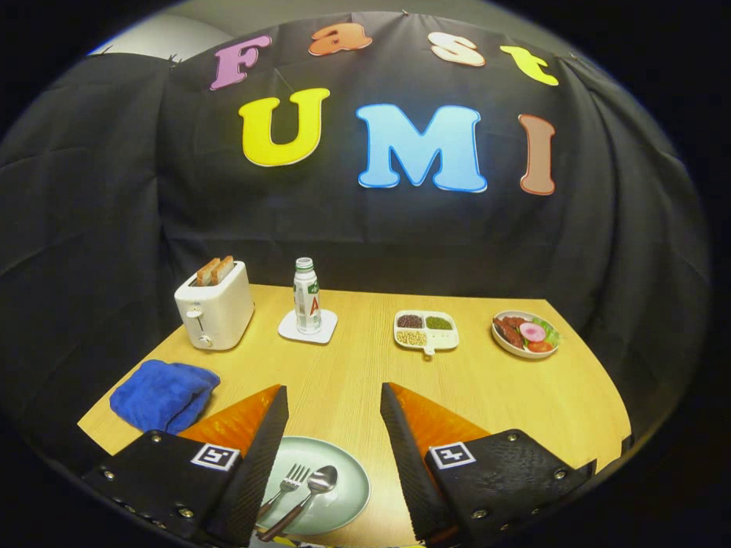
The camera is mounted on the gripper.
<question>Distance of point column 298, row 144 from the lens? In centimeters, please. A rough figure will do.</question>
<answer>82 cm</answer>
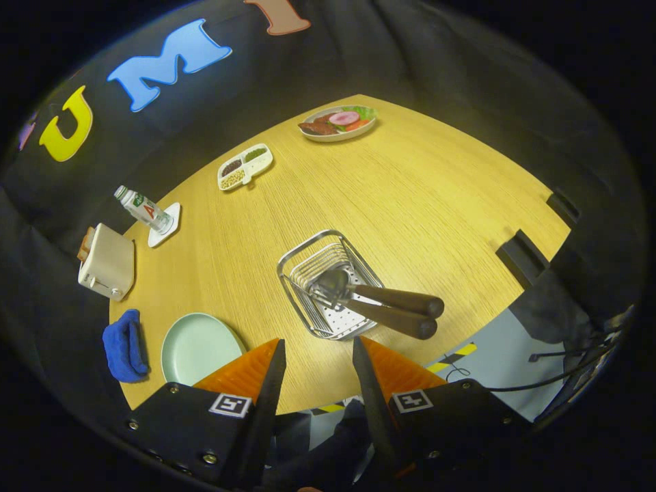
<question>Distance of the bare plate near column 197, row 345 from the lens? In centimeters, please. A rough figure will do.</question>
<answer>31 cm</answer>
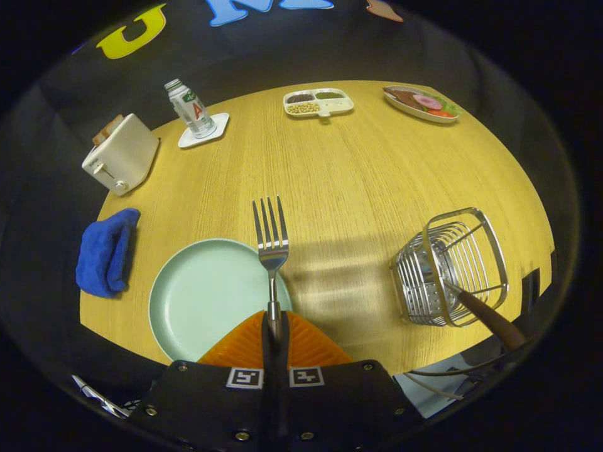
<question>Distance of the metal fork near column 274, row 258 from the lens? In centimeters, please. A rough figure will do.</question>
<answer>16 cm</answer>
